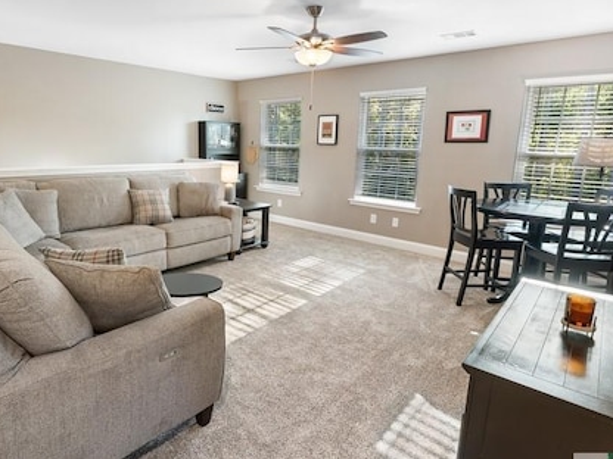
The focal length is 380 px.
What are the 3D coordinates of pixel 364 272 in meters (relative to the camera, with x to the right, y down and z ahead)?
(0.57, 0.44, 4.12)

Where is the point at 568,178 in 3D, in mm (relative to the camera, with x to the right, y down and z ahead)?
(2527, -529, 4107)

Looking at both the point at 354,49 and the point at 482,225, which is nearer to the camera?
the point at 354,49

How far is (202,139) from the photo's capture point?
604cm

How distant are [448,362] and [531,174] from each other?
2.65m

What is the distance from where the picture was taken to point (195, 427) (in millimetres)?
1788

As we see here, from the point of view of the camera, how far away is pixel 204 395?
1.70 metres

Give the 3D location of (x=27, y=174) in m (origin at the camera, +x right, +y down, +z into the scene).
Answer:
(-2.76, -0.54, 3.32)

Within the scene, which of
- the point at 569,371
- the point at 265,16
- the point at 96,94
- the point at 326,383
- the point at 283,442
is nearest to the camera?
the point at 569,371

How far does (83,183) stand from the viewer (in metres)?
3.38

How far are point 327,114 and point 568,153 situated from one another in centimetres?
282

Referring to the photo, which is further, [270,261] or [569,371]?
[270,261]

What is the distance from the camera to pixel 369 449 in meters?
1.81

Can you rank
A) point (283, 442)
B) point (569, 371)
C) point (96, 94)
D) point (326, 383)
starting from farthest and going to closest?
point (96, 94)
point (326, 383)
point (283, 442)
point (569, 371)

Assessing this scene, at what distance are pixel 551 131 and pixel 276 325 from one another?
342 centimetres

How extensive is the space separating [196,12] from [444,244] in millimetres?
3732

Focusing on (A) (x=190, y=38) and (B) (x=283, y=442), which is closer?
(B) (x=283, y=442)

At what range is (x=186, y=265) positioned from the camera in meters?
3.87

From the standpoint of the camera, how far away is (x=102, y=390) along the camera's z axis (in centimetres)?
126

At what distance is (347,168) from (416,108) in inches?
47.0

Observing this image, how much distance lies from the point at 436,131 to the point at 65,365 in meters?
4.52

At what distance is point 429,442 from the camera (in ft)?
6.26

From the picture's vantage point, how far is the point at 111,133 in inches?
193
